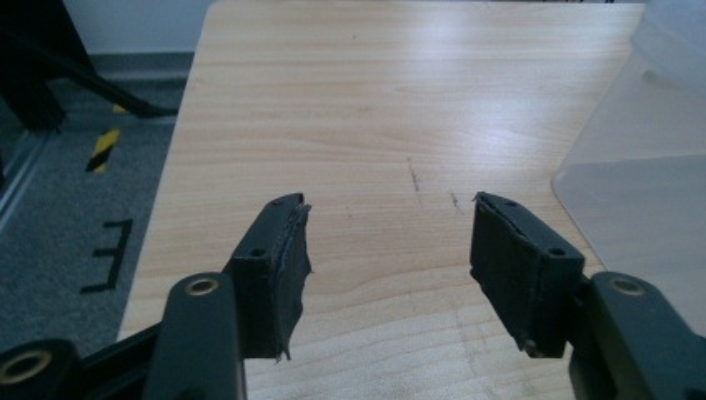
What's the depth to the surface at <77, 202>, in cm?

Around 91.4 centimetres.

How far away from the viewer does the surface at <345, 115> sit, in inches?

Around 10.3 inches.

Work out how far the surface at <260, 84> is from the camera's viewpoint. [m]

Around 0.282 metres.

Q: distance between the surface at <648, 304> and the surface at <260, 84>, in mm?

Around 275 millimetres.

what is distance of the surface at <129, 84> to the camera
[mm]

Around 1274 millimetres.

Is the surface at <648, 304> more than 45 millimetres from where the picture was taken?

Yes.

